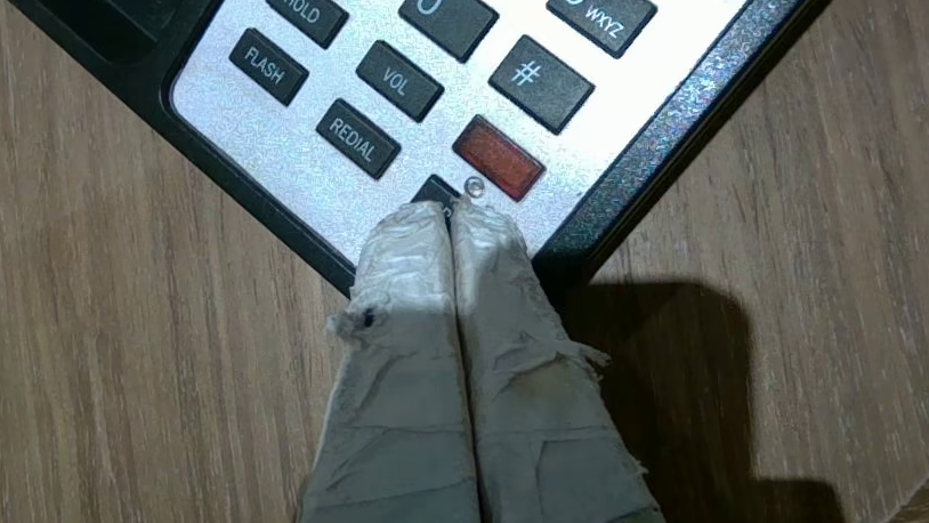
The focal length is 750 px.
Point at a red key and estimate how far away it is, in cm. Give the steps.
Location: (509, 167)
Endpoints: (463, 131), (532, 185)
Apparent size = √((532 - 463)² + (185 - 131)²) = 88 px
Physical size ≈ 1.4 cm
Distance = focal length · physical size / apparent size = 750 · 1.4 / 88 = 11.9 cm
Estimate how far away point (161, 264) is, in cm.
16.9
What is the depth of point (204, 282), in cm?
16.7
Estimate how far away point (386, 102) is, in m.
0.124
